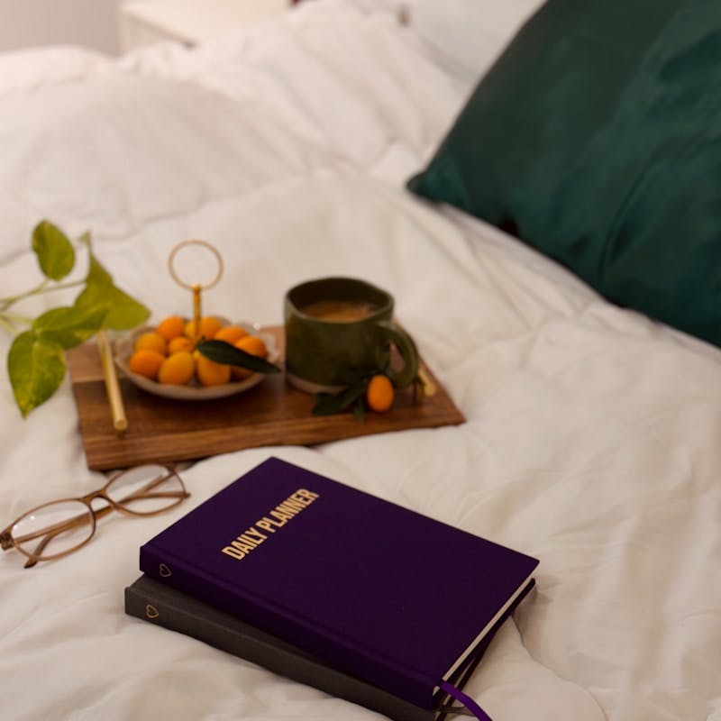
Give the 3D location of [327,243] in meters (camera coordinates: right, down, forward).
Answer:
(-0.04, -0.15, 1.34)

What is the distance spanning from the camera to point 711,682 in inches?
27.1

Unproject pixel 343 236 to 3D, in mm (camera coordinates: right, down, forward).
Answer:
(-21, -157, 1357)

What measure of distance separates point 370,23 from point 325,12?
0.34 feet

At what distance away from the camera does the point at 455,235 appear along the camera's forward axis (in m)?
1.36

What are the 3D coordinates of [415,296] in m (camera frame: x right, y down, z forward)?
(0.06, -0.08, 1.26)

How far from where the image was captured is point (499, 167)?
135cm

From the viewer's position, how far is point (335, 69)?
1.72 meters

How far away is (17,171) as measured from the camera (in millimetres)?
1378

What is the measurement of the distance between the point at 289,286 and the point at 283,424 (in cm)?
31

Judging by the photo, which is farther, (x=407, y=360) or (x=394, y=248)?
(x=394, y=248)

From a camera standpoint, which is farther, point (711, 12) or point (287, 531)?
point (711, 12)

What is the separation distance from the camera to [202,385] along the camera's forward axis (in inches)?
39.8

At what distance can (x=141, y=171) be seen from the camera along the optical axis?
1.41 m

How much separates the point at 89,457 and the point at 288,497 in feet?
0.69

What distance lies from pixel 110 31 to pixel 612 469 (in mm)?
2947

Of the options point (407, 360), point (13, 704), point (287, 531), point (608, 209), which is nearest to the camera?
point (13, 704)

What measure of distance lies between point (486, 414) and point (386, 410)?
0.31 ft

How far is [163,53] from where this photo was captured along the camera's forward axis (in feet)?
6.21

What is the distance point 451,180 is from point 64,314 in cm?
60

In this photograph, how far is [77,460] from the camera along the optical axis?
928mm

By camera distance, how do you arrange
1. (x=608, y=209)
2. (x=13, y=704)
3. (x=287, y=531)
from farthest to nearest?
(x=608, y=209), (x=287, y=531), (x=13, y=704)
